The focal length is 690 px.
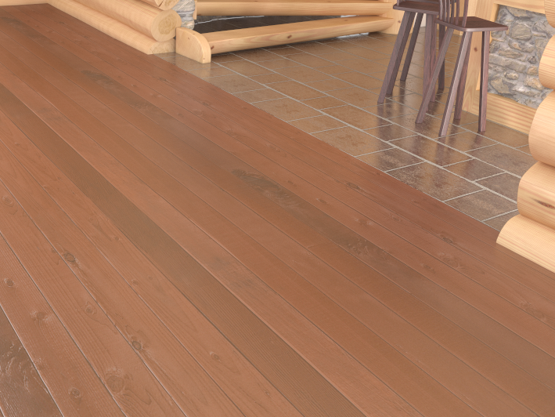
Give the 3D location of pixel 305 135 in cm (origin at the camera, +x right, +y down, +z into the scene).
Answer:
(22, -56, 535)

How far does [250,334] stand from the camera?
3.06m

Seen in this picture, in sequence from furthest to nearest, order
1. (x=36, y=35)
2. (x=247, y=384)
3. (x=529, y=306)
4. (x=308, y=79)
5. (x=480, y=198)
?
1. (x=36, y=35)
2. (x=308, y=79)
3. (x=480, y=198)
4. (x=529, y=306)
5. (x=247, y=384)

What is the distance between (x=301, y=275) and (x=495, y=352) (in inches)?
38.1

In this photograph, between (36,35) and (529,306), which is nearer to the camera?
(529,306)

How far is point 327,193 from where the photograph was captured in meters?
4.43

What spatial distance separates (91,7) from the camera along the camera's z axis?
8.38m

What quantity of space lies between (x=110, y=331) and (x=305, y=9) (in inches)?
239

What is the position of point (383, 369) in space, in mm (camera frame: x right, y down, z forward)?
(437, 662, 2934)

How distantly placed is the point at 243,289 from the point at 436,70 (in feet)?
9.99

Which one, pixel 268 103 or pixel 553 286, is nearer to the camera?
pixel 553 286

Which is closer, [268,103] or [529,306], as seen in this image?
[529,306]

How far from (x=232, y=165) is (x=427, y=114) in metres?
2.13

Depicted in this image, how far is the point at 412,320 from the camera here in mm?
3270

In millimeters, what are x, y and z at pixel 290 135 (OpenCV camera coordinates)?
(95, -555, 5318)

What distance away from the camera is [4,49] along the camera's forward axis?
22.9ft

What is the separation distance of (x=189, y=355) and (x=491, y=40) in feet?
13.9

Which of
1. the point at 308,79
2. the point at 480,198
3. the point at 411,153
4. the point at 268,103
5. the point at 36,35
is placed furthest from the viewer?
the point at 36,35

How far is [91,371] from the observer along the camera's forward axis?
2755 mm

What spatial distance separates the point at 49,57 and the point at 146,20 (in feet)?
3.54

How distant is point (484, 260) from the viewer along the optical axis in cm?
383

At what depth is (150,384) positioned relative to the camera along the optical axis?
2.72 m

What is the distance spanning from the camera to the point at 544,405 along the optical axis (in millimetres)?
2830
